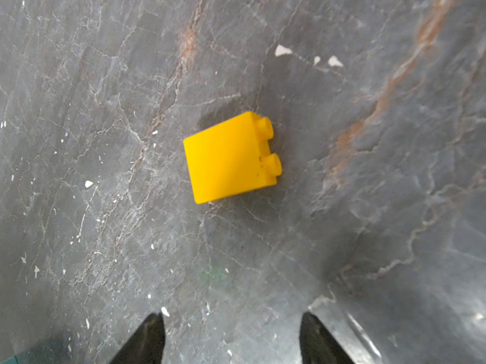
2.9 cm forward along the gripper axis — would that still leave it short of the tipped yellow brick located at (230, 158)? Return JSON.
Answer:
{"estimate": true}
